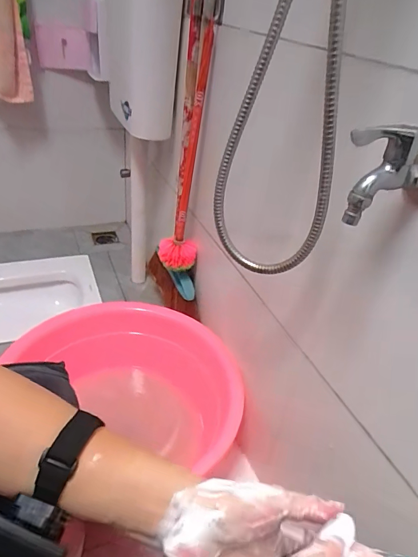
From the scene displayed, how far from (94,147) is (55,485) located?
1.48 meters

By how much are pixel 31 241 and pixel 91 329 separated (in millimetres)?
700

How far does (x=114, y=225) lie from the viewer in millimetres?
1668

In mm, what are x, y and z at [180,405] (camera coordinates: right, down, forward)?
(-69, 306, 939)

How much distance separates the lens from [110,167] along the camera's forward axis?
62.85 inches

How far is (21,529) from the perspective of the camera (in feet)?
0.91

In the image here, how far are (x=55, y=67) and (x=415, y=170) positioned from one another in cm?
130.7

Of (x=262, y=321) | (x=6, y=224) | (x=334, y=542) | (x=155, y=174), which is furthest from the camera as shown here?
(x=6, y=224)

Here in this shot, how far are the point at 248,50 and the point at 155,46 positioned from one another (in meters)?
0.35

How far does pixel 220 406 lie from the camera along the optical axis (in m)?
0.92

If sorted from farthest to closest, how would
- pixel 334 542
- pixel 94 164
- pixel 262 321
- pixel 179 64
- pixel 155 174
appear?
pixel 94 164 > pixel 155 174 > pixel 179 64 > pixel 262 321 > pixel 334 542

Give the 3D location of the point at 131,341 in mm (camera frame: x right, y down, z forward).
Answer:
(-194, 158, 983)

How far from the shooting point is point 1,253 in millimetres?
1446

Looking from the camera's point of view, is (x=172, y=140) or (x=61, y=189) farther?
(x=61, y=189)

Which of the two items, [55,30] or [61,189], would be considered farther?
[61,189]

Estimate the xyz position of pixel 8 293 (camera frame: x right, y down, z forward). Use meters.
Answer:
(-0.683, 0.051, 1.336)

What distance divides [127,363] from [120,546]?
0.38 meters

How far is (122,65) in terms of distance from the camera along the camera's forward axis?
111.7 centimetres

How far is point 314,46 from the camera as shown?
51.5 cm

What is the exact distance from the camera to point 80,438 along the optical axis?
0.31m

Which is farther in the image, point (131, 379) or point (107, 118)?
point (107, 118)

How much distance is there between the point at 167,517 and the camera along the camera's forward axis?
0.30 meters

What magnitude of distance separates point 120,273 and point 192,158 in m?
0.67
